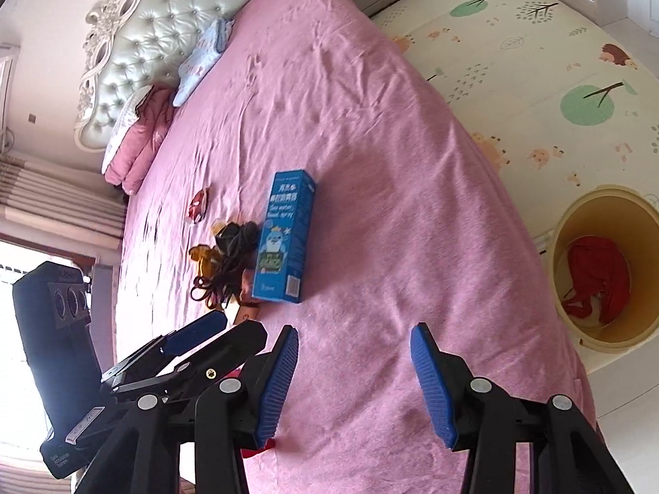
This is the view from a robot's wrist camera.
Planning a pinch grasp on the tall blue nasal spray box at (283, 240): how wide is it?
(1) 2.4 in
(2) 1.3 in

1

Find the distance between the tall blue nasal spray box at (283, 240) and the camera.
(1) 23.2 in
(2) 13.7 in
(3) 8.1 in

2

